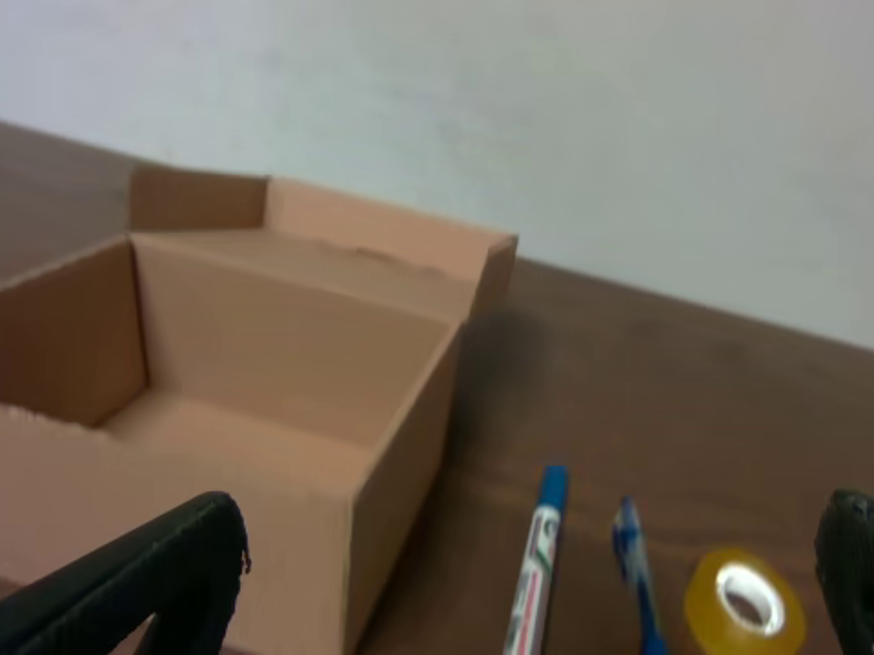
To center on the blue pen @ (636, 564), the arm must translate right.
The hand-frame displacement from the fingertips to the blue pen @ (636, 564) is 55 millimetres to the right, 165 millimetres down and 151 millimetres forward.
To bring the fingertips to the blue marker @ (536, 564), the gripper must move 4 millimetres to the right, 152 millimetres down and 139 millimetres forward.
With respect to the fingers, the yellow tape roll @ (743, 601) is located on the right.
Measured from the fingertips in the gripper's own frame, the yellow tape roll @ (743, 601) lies 108 millimetres to the right, 178 millimetres down and 140 millimetres forward.
